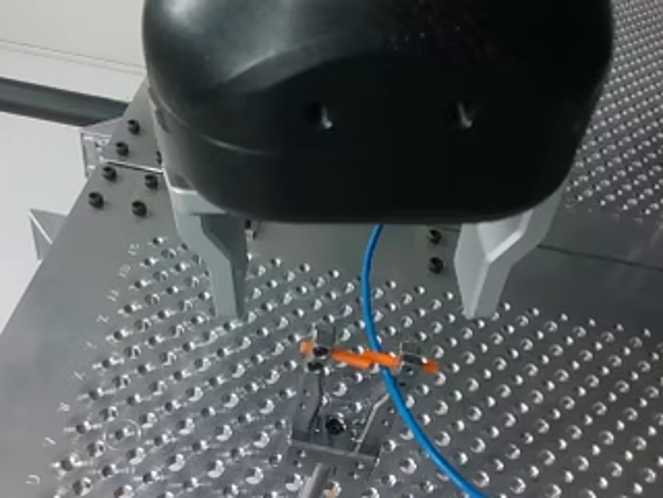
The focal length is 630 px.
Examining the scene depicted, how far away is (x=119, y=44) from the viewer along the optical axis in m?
1.71

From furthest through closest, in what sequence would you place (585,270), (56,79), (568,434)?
(56,79)
(585,270)
(568,434)

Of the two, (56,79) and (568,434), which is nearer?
(568,434)

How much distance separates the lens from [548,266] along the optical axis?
472mm

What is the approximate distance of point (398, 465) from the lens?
1.097ft

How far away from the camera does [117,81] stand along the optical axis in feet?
5.60

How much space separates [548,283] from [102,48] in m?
1.59

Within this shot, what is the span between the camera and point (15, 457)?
0.978 ft

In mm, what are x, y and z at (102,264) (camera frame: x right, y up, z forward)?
(-145, -10, 393)

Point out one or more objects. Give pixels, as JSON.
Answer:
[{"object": "orange clip", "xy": [361, 362]}, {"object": "cable", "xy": [369, 312]}]

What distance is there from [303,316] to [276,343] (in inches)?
1.10

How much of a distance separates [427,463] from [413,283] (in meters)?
0.13

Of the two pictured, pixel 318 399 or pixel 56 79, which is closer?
pixel 318 399

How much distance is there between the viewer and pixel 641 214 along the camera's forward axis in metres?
0.54

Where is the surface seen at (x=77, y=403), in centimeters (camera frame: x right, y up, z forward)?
(-13.3, -8.1, 32.4)

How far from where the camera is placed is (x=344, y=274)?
42.7 cm

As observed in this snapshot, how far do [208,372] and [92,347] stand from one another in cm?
6.7

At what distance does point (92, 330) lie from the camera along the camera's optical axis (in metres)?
0.36
